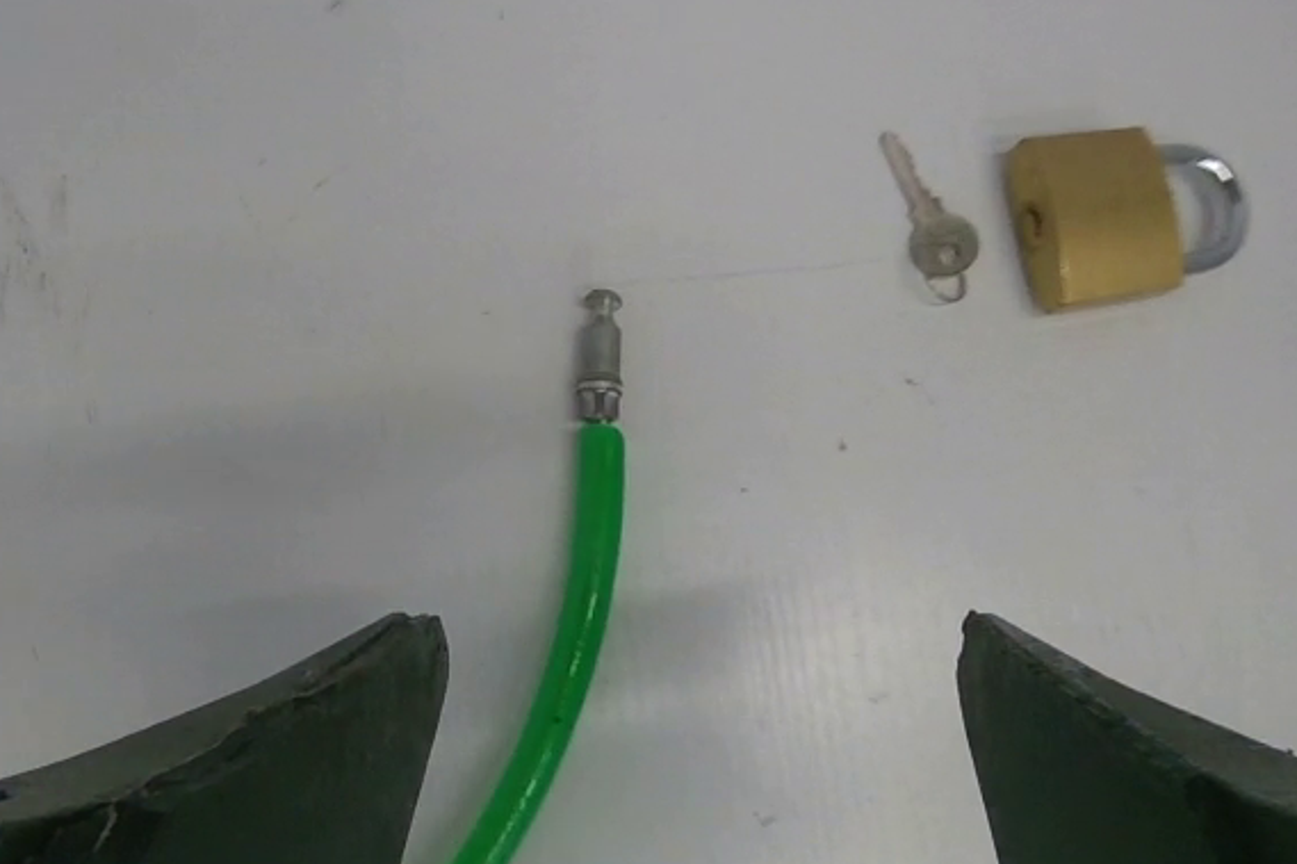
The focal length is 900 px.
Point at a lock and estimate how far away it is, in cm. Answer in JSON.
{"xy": [1092, 206], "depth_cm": 23.9}
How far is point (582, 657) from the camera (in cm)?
20.9
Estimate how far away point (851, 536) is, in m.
0.235
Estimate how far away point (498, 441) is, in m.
0.218
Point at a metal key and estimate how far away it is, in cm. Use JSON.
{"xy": [947, 240], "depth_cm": 24.6}
